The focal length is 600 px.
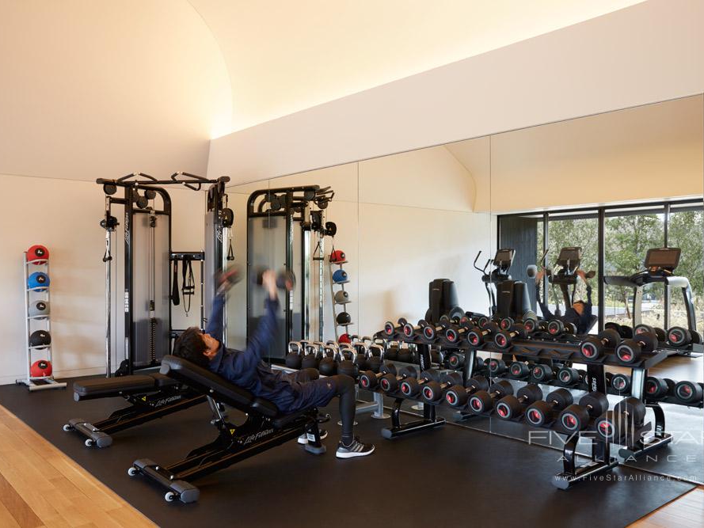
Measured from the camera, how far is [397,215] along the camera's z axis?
15.7 feet

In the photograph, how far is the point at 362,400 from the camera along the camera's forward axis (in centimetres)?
497

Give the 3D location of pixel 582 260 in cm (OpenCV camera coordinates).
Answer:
(137, -2, 356)

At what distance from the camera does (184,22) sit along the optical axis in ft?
20.1

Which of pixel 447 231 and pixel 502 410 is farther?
pixel 447 231

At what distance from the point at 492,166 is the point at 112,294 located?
4.33 meters

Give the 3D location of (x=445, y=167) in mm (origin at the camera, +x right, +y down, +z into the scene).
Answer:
(666, -689, 4254)

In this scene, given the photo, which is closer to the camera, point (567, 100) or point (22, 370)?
point (567, 100)

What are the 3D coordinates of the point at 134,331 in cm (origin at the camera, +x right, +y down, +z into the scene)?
(-214, 66, 585)

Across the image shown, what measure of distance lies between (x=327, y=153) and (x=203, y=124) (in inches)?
83.2

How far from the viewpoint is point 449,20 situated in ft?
14.2

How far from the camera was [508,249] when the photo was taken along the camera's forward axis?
3.92m

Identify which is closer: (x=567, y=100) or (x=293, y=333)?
(x=567, y=100)

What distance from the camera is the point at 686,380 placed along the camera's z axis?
3181mm

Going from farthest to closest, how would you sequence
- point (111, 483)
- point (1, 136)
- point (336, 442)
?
point (1, 136), point (336, 442), point (111, 483)

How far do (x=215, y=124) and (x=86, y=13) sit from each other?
5.58 feet

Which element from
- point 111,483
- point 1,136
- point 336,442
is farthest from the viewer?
point 1,136

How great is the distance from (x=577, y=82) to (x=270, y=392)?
8.20 feet

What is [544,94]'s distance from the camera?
3638 millimetres

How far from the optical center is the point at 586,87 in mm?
3440

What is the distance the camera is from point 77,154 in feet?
19.6

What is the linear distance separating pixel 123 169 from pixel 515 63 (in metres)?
4.32

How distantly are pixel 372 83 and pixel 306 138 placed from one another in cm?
81
